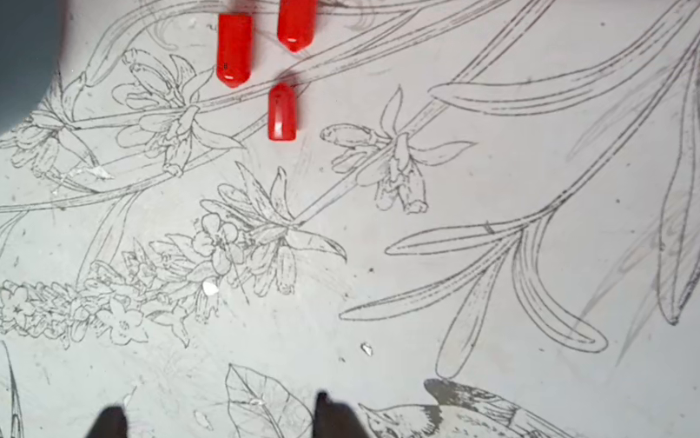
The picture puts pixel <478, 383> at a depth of 22.8 cm.
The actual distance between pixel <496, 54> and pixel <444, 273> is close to 7.0 cm.
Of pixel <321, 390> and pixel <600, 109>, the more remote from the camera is pixel <321, 390>.
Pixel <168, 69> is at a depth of 19.6 cm.
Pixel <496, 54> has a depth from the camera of 18.5 cm.
